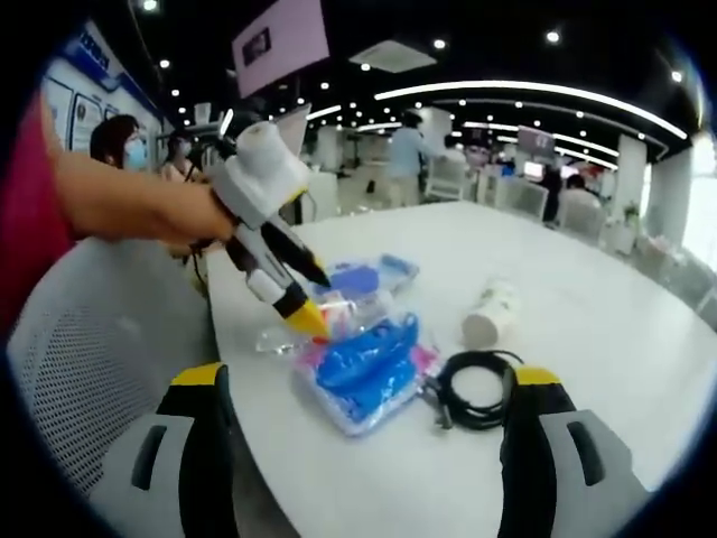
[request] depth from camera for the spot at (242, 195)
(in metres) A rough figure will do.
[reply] The camera is 0.16 metres from the spot at (242, 195).
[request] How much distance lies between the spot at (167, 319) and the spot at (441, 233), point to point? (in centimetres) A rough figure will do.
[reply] Straight line: 65 centimetres.
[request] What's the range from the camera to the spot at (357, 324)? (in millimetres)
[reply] Somewhere near 283 millimetres.
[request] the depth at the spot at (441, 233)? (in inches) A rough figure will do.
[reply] 26 inches or so.
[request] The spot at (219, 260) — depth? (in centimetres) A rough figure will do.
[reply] Looks like 47 centimetres.
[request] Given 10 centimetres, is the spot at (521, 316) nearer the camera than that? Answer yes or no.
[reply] no
